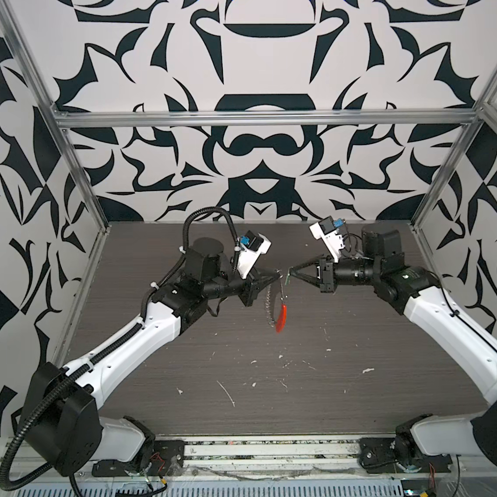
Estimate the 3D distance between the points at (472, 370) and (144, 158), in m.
1.01
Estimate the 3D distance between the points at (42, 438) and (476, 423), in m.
0.59
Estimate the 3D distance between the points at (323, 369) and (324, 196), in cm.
61.4
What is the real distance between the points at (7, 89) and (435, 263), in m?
1.38
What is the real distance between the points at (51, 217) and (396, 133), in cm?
106.9
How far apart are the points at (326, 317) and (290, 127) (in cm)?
58.5
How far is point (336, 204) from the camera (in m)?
1.24
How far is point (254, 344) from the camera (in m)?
0.94
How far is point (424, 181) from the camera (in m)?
1.16
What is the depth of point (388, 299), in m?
0.58
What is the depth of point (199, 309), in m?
0.60
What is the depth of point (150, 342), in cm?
52.0
